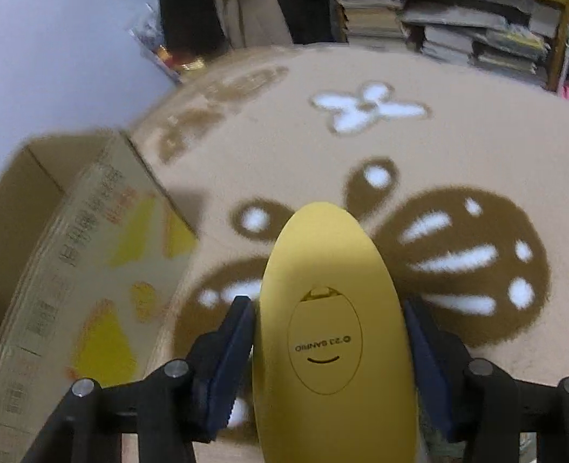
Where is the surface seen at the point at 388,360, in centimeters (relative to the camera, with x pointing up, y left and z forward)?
(-3.9, -3.1, 9.2)

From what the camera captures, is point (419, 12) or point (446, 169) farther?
point (419, 12)

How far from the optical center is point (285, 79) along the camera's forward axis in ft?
1.207

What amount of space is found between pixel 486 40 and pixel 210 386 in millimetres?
1033

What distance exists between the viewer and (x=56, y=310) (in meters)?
0.127

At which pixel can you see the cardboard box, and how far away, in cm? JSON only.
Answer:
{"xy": [75, 292], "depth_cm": 13.8}

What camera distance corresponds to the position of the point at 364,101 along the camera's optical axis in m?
0.300

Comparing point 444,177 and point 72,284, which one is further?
point 444,177

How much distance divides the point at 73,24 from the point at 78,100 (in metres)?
0.257

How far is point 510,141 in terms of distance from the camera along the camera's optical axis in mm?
227

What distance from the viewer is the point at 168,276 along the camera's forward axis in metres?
0.212

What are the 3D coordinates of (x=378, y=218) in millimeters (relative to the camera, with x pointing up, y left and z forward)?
(8, -62, 213)

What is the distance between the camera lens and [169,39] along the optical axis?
87.4cm

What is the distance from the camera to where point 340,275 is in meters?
0.116

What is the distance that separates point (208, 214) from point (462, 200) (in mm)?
188

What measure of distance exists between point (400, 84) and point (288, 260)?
27.1 cm

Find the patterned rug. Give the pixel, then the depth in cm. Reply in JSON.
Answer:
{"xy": [517, 162], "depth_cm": 21.2}

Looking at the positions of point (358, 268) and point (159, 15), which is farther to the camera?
point (159, 15)

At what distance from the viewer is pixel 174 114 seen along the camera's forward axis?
40.6cm
